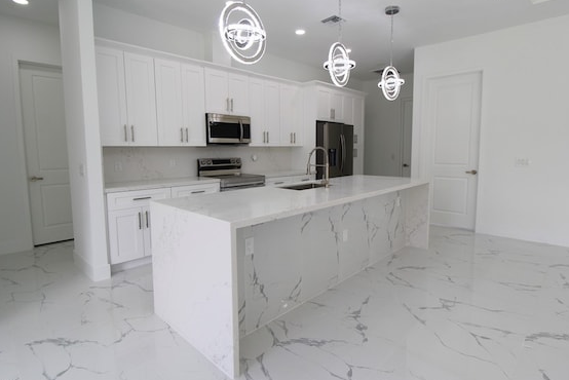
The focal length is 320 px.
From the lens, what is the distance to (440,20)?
3944mm

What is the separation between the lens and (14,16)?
12.0 ft

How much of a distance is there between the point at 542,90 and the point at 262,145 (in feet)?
12.3

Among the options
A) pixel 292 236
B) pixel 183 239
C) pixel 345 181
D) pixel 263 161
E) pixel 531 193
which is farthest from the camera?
pixel 263 161

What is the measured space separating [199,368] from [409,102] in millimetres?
6612

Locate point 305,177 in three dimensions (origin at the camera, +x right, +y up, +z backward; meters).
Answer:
(0.34, 0.22, -5.32)

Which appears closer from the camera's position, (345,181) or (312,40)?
(345,181)

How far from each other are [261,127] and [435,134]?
2758 mm

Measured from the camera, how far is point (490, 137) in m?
4.56

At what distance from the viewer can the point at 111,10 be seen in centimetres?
357

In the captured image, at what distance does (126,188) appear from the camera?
319 centimetres

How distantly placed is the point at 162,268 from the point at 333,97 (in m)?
4.47

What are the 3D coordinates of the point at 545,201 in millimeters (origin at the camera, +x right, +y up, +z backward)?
(3361, -147, -4216)

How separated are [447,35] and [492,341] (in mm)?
4056

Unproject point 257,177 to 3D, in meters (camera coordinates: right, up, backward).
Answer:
(-0.38, 0.18, -4.44)

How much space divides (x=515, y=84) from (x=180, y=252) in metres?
4.71

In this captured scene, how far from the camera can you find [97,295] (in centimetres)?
278

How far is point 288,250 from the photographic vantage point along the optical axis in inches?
98.1

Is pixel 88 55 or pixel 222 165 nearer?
pixel 88 55

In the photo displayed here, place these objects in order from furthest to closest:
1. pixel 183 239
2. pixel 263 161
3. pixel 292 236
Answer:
1. pixel 263 161
2. pixel 292 236
3. pixel 183 239

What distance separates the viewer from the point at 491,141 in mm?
4553

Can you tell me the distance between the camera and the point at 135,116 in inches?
137
